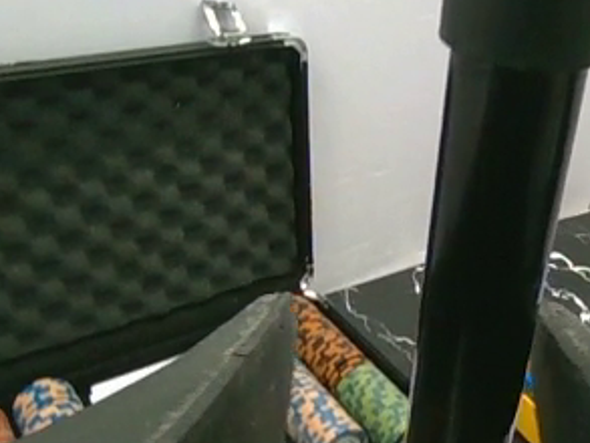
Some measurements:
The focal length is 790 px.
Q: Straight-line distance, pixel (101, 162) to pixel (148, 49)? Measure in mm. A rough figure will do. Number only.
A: 81
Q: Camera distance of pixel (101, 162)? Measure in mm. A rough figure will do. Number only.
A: 550
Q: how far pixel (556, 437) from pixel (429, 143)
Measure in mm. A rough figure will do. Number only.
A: 612
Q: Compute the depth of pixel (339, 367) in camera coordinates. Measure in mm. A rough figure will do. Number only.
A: 565
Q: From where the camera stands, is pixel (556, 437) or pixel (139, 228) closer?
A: pixel (556, 437)
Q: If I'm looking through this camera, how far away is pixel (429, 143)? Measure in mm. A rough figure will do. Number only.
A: 706
